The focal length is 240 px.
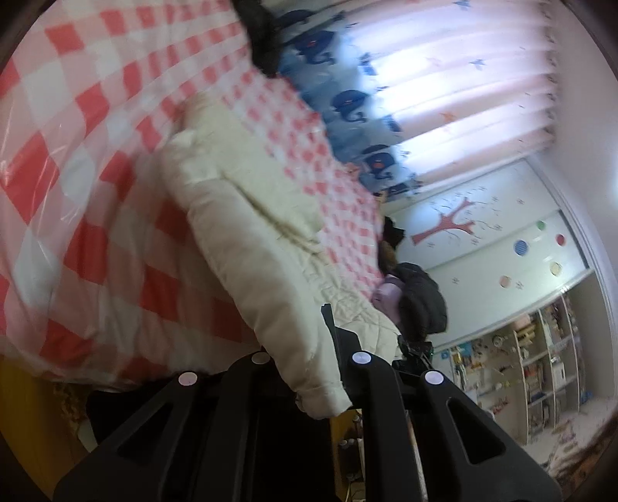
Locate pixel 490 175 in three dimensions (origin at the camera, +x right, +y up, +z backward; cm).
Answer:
(184.7, 76.9, -175.0)

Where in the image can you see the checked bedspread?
(77, 116)

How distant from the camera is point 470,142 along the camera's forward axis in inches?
53.03

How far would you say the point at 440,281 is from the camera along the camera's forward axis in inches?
69.74

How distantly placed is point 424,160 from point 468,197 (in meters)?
0.733

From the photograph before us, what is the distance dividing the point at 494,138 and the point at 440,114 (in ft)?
2.094

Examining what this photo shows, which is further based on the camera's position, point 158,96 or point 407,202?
point 407,202

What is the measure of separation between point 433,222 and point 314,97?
1.526 meters

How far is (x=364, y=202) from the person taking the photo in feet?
4.979

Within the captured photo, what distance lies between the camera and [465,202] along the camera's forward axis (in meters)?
1.839

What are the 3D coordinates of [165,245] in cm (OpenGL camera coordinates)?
(-16.2, 0.9, -24.5)

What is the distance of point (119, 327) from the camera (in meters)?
0.159

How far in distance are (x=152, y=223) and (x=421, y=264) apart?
6.770 ft

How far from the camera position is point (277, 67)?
2.679ft

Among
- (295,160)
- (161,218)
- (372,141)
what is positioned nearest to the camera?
(161,218)

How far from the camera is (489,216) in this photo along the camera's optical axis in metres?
1.668

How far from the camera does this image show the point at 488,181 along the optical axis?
1752 millimetres

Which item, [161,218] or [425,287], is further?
[425,287]
